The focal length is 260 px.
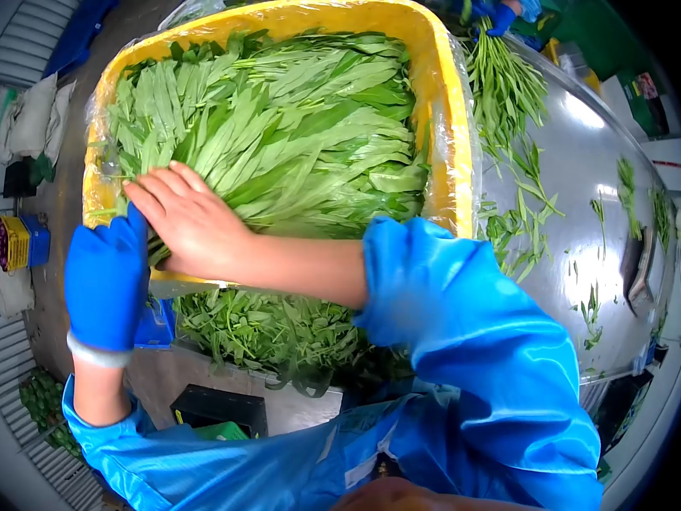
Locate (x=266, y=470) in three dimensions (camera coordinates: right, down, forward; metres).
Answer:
(-0.072, 0.244, 0.213)

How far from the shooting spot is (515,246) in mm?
580

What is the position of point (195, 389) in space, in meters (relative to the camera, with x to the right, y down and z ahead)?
(-0.998, 0.966, 1.477)

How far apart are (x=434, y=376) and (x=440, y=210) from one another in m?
0.182

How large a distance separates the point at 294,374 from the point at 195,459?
0.377 metres

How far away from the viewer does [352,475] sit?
0.166 meters

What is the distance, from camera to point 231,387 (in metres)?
1.560

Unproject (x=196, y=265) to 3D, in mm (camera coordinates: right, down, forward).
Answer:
(-141, 10, 231)

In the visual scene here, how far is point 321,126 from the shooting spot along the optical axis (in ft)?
1.129

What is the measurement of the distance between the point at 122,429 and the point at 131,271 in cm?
20.6

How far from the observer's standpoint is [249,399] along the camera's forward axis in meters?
1.489

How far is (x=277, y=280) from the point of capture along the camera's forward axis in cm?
24.2

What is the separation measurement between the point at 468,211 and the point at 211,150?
311 millimetres

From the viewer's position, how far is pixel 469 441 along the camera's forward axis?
0.169 metres

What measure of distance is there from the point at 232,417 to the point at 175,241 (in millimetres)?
1829

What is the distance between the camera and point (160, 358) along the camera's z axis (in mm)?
1472

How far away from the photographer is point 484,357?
0.179 m
